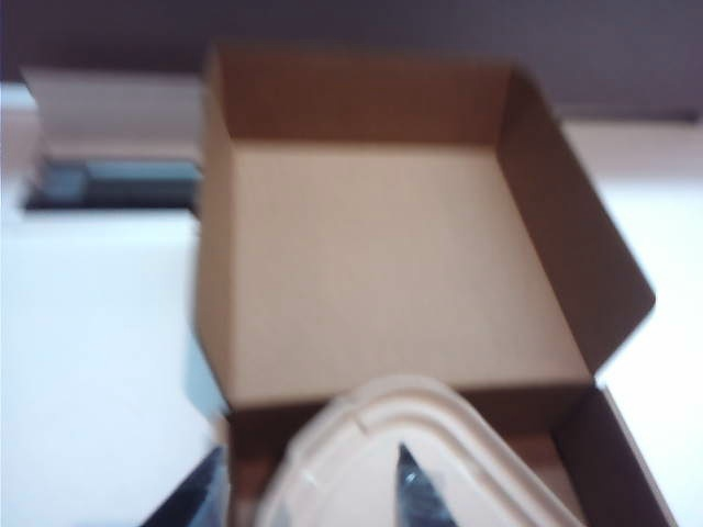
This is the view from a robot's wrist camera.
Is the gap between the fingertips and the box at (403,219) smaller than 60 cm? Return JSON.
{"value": true}
